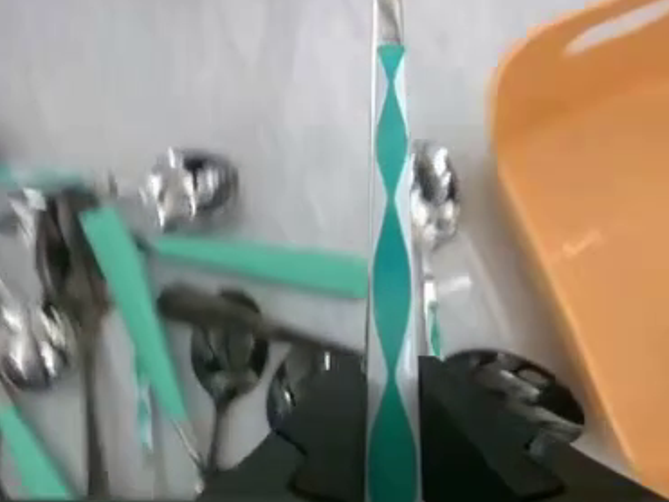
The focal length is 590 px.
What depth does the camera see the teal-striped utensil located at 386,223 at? Maybe 9.9 centimetres.
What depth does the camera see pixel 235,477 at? Maybe 6.1 centimetres.
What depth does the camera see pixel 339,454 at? Maybe 6.7 centimetres.
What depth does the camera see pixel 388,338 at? Maybe 9.2 centimetres.
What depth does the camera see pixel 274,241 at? Maybe 30.2 centimetres.
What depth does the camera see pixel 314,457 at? Maybe 6.5 centimetres.
